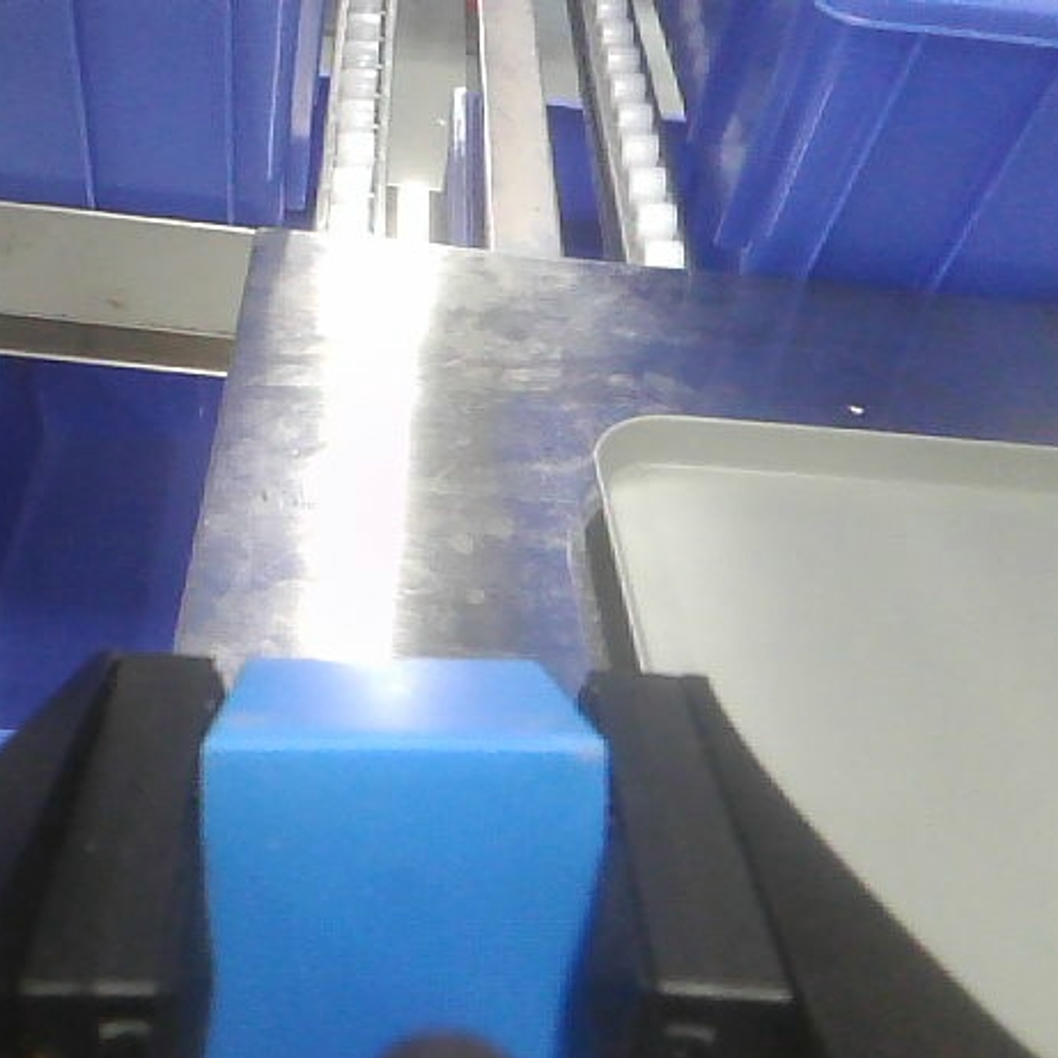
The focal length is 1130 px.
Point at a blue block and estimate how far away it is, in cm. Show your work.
Position in the image: (405, 882)
Edges: (204, 879), (596, 882)
Apparent size = √((596 - 204)² + (882 - 879)²) = 392 px
Real size ≈ 3.2 cm
Depth = focal length × real size / apparent size = 1130 × 3.2 / 392 = 9.2 cm
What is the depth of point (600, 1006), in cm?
8.8
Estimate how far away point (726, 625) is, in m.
0.36
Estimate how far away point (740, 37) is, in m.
0.56
